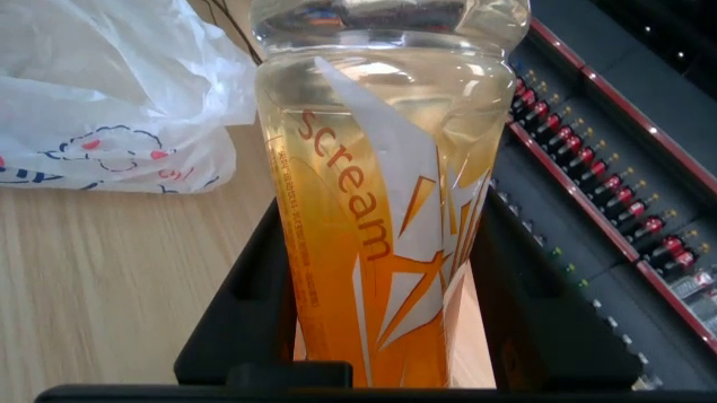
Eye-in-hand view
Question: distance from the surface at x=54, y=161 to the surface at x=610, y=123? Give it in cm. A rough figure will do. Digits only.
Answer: 187

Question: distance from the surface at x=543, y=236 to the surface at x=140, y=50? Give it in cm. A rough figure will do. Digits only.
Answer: 180

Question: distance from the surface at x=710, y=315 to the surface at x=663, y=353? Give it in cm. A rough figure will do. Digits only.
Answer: 24

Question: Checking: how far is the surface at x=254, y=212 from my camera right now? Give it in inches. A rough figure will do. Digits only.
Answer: 13

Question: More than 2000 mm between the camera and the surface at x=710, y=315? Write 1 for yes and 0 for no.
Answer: 0

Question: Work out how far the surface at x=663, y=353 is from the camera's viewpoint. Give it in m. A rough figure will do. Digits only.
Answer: 1.47

